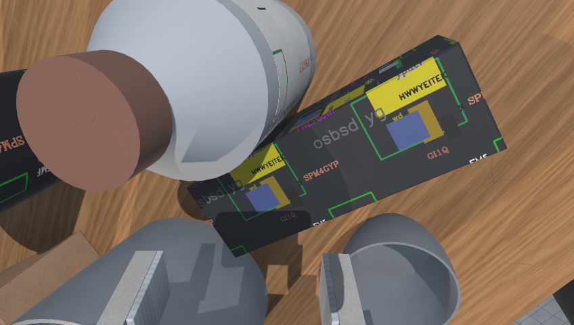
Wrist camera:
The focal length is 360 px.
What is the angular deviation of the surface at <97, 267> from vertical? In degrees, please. 4°.
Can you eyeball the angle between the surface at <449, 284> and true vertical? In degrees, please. 7°.
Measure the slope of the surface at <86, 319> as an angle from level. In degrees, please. 87°.
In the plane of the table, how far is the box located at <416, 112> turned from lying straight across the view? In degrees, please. 32°.
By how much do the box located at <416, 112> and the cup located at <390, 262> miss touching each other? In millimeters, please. 21 millimetres.
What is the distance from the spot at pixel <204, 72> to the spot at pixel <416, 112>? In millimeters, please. 84 millimetres.
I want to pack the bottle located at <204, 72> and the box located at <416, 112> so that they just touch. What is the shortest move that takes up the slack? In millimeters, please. 4 millimetres.
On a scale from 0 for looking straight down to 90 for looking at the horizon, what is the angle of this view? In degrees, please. 26°.
